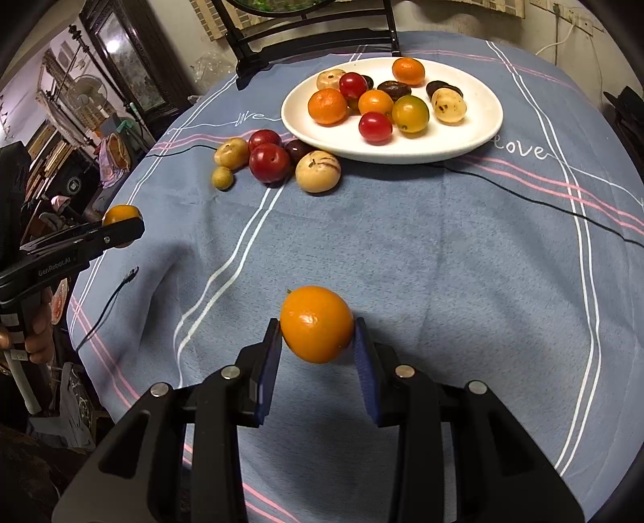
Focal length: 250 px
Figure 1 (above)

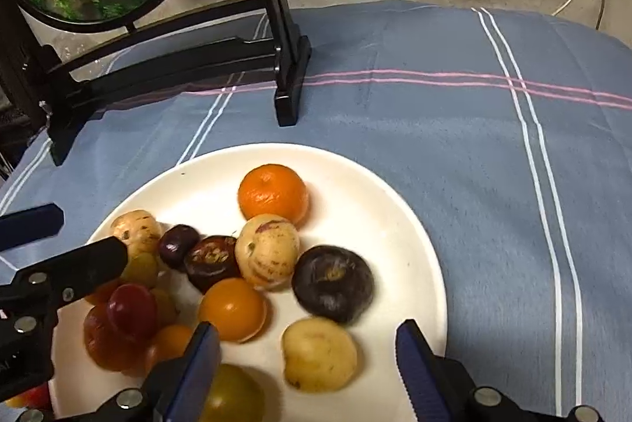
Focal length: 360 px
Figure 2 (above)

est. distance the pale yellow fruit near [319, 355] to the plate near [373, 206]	9.9 cm
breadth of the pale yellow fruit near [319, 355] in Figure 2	3.7 cm
